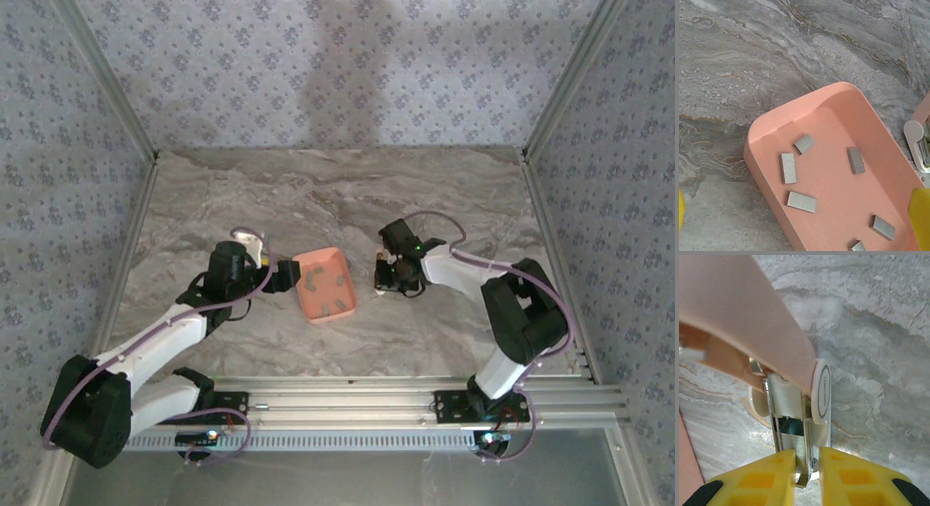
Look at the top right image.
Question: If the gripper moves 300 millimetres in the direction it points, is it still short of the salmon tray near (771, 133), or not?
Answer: No

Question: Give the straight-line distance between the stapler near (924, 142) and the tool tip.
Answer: About 243 millimetres

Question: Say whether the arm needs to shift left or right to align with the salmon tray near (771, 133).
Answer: Left

